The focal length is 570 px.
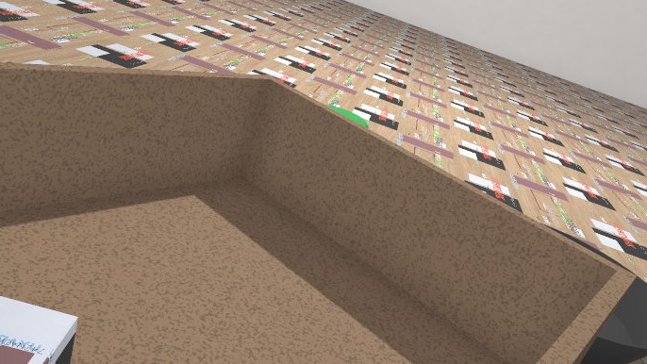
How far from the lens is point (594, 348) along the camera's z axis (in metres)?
0.492

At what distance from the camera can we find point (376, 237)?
54.4cm

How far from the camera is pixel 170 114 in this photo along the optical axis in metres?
0.524

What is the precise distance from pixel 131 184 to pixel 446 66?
5.860 ft

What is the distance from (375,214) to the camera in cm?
54.2

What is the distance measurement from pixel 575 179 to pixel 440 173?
787 mm

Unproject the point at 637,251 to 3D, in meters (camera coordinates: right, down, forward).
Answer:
(0.483, 0.107, 0.869)

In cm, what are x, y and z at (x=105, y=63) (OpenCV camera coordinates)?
(-33.3, -18.1, 87.0)

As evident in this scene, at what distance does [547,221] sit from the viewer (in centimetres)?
86.3

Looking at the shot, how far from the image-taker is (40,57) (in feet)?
2.624

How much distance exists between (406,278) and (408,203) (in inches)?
2.84

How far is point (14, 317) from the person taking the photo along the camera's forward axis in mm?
247

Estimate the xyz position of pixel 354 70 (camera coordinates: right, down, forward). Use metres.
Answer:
(0.080, -0.289, 1.474)

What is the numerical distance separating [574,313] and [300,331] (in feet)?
0.704

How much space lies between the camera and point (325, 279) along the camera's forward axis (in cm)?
50.3

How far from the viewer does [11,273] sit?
1.254 feet

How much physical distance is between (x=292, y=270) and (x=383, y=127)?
1.951 ft
